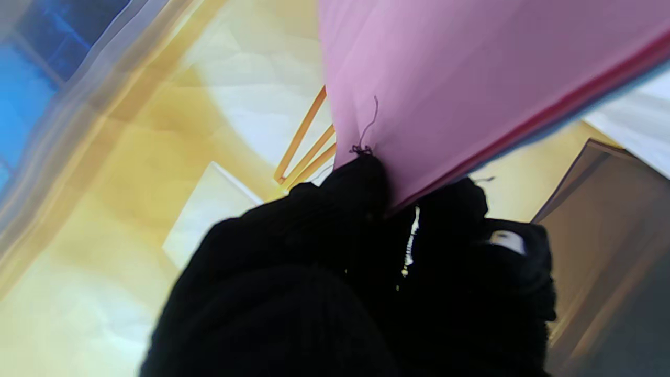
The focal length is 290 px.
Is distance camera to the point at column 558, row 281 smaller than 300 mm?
No
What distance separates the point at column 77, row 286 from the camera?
Roughly 487 mm.
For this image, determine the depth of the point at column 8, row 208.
The point at column 8, row 208 sits about 533 mm away.
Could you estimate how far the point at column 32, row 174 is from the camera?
Somewhere near 526 mm.
